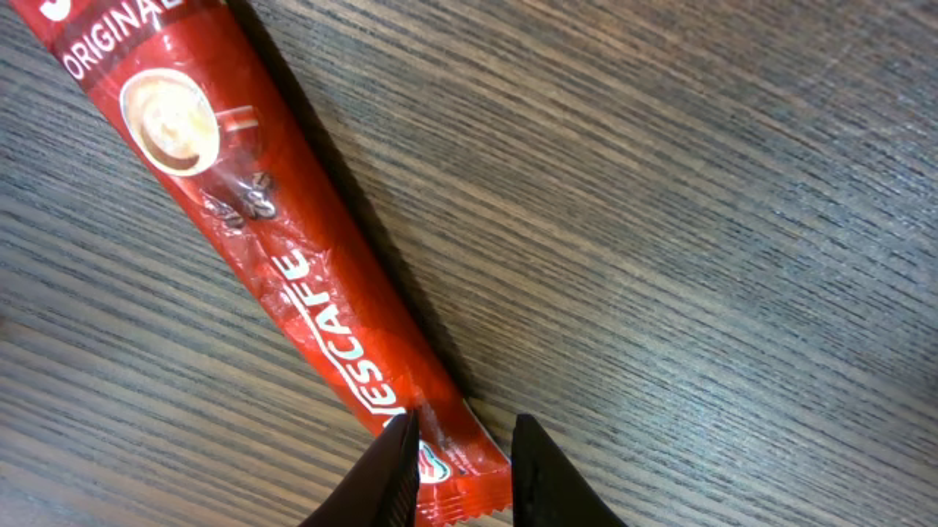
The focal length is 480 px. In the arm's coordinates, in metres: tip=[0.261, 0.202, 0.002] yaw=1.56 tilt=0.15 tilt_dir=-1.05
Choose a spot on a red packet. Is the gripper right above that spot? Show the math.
Red packet: pixel (157, 57)
Where the gripper would land: (467, 416)
Error right in the picture ≈ -0.046 m
Error up in the picture ≈ 0.070 m
Picture right, in the arm's axes = (cos(yaw), sin(yaw)) = (cos(1.56), sin(1.56)) = (0.011, 1.000)
Picture up, in the arm's axes = (-sin(yaw), cos(yaw)) = (-1.000, 0.011)
Move = error right · picture right + error up · picture up = -0.046 · (0.011, 1.000) + 0.070 · (-1.000, 0.011) = (-0.071, -0.045) m
Target = tip + move = (0.261, 0.202) + (-0.071, -0.045) = (0.190, 0.157) m
Length of the move = √((-0.071)² + (-0.045)²) = 0.084 m
Lined up (within 0.02 m)? 0.084 ≥ 0.02, so no
